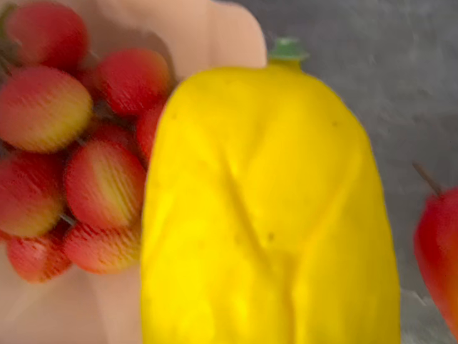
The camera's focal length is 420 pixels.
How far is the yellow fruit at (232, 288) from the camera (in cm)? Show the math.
Physical size ~ 3.8 cm
Edges: (142, 290), (399, 287)
Size in the image = sqrt((399 - 142)**2 + (290 - 287)**2) = 257 px
Distance from the camera = focal length * physical size / size in the image = 420 * 3.8 / 257 = 6.2 cm
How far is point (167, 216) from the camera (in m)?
0.06
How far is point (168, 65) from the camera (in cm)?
24.1
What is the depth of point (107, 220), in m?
0.19
